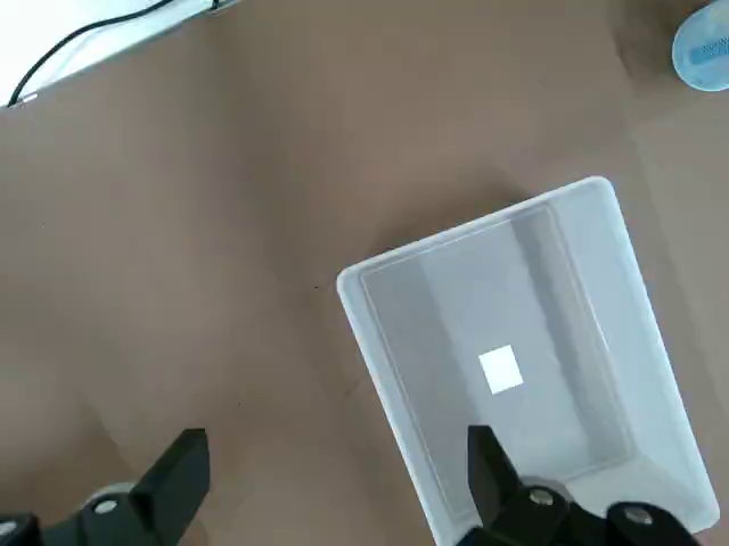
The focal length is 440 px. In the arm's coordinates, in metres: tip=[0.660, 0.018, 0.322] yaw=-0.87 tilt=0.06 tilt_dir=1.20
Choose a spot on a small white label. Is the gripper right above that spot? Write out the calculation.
Small white label: pixel (501, 370)
Where the gripper would land: (367, 311)
Offset right in the image: about 0.143 m
Offset up in the image: about -0.067 m
Image right, in the arm's axes = (cos(yaw), sin(yaw)) = (cos(-0.87), sin(-0.87)) = (0.645, -0.764)
Image up, in the arm's axes = (-sin(yaw), cos(yaw)) = (0.764, 0.645)
Move = offset right * image right + offset up * image up = 0.143 * (0.645, -0.764) + (-0.067) * (0.764, 0.645) = (0.041, -0.152) m
New position = tip + move = (0.660, 0.018) + (0.041, -0.152) = (0.701, -0.134) m
Distance to move = sqrt(0.041^2 + (-0.152)^2) = 0.157 m
Lined up (within 0.02 m)? 0.157 >= 0.02, so no
